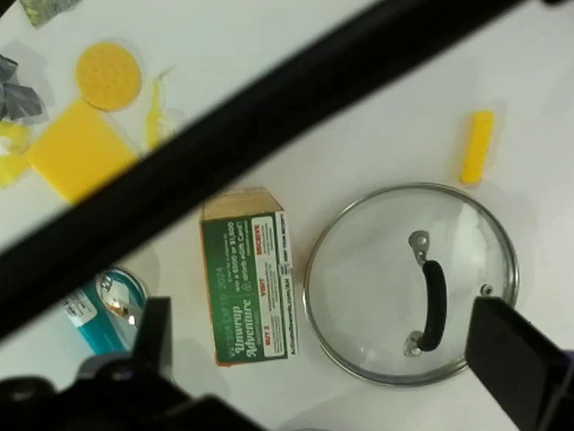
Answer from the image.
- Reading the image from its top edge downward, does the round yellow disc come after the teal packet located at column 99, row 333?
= no
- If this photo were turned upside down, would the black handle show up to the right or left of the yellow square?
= left
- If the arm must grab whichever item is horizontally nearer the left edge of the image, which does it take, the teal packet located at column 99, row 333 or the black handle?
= the teal packet
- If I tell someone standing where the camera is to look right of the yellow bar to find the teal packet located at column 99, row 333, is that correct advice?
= no
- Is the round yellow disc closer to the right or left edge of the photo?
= left
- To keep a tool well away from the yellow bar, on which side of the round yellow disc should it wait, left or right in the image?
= left
